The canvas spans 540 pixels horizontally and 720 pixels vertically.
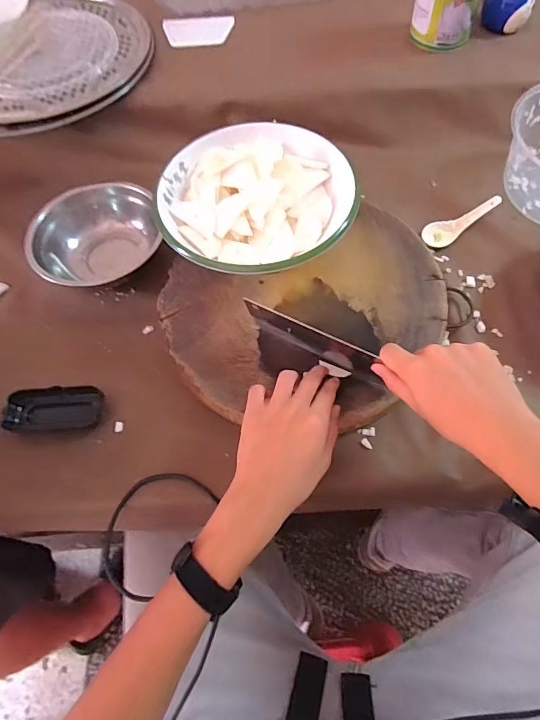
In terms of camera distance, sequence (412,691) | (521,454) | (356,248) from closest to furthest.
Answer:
(521,454), (412,691), (356,248)

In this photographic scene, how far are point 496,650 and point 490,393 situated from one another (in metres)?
0.308

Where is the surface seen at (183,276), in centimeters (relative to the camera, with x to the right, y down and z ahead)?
(-11.0, -11.1, 56.5)

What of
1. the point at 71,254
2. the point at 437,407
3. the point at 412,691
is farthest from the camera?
the point at 71,254

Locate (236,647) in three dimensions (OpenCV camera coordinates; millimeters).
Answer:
(-34, 314, 466)

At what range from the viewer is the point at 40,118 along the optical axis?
64.6 centimetres

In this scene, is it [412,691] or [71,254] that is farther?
[71,254]

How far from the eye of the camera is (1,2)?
2.490 ft

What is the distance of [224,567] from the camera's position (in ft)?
1.170

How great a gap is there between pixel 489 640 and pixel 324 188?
55.5 cm

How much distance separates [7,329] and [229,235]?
340 millimetres

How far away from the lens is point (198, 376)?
50.2 cm

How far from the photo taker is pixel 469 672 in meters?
0.429

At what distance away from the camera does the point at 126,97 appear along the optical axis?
68.2cm

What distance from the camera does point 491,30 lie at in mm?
668

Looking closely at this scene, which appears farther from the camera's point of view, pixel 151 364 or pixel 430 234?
pixel 430 234

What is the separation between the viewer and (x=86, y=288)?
60.5 centimetres

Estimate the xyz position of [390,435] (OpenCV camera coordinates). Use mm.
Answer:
(142, 87, 480)

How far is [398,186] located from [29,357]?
0.585 metres

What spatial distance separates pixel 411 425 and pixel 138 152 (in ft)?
2.018

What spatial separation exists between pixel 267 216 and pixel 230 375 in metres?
0.195

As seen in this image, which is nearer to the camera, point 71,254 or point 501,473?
point 501,473

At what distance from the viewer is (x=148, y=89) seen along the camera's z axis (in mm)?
691
